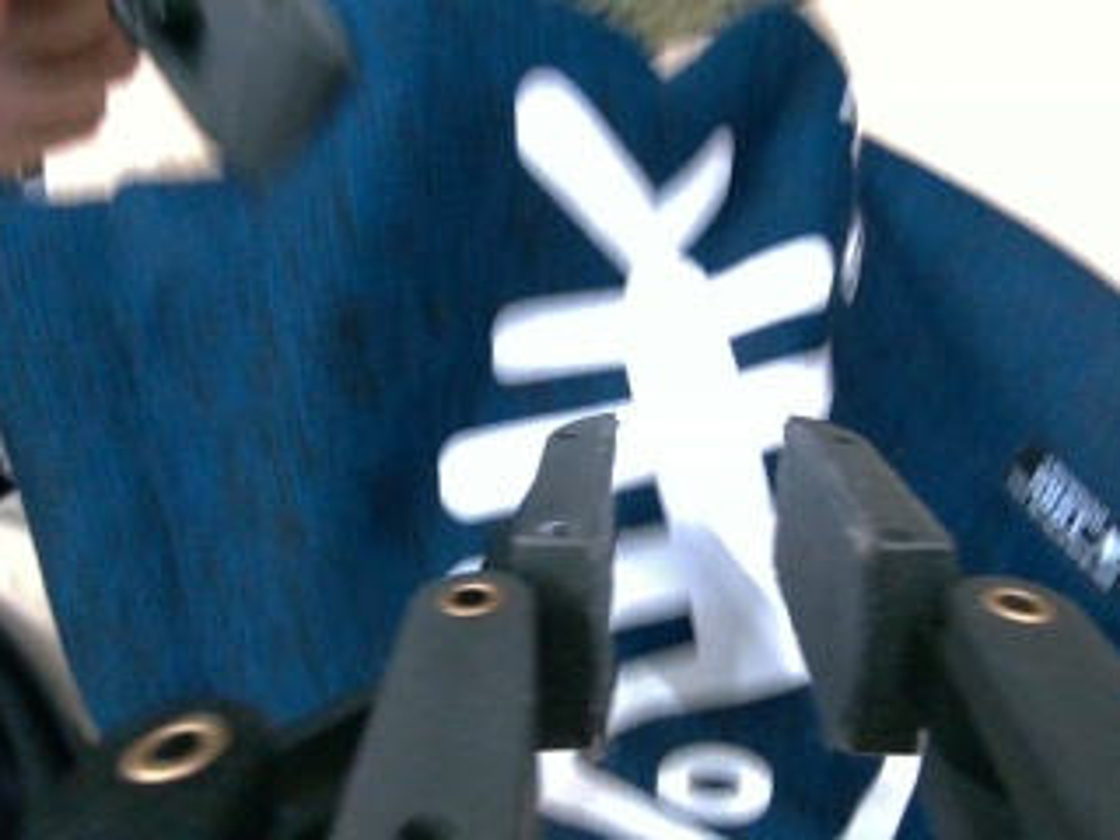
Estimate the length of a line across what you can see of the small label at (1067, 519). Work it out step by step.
Actual size ≈ 1.6 cm
Opposite edges: (1049, 538), (1093, 493)
Size in pixels = √((1093 − 1049)² + (538 − 493)²) = 63 px
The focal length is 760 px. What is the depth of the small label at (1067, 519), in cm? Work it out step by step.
Depth = focal length × actual size / size in pixels = 760 × 1.6 / 63 = 19.3 cm
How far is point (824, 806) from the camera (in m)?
0.187
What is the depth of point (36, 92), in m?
0.210
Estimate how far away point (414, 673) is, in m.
0.063
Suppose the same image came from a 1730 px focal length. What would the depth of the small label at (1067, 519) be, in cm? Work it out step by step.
Depth = focal length × actual size / size in pixels = 1730 × 1.6 / 63 = 43.9 cm
